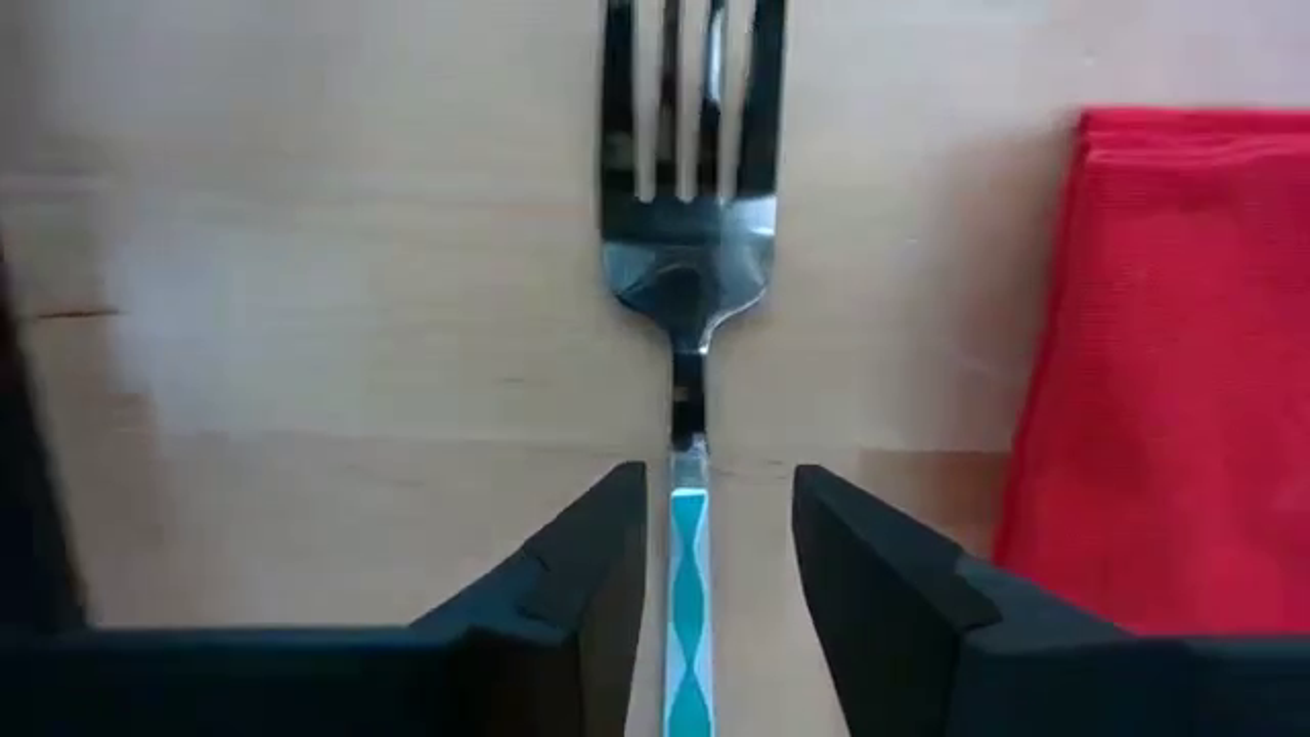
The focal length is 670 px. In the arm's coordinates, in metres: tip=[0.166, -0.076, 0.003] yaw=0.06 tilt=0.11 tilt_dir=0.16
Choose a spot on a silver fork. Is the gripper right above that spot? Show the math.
Silver fork: pixel (692, 244)
Going straight down, the gripper lands at: (711, 464)
Gap right in the picture: about -0.004 m
Gap up in the picture: about 0.038 m
Picture right, in the arm's axes = (cos(yaw), sin(yaw)) = (cos(0.06), sin(0.06)) = (0.998, 0.060)
Picture up, in the arm's axes = (-sin(yaw), cos(yaw)) = (-0.060, 0.998)
Move = gap right * picture right + gap up * picture up = -0.004 * (0.998, 0.060) + 0.038 * (-0.060, 0.998) = (-0.006, 0.038) m
Target = tip + move = (0.166, -0.076) + (-0.006, 0.038) = (0.160, -0.038) m
Distance to move = sqrt((-0.006)^2 + 0.038^2) = 0.038 m
Lined up (within 0.02 m)? 0.038 >= 0.02, so no
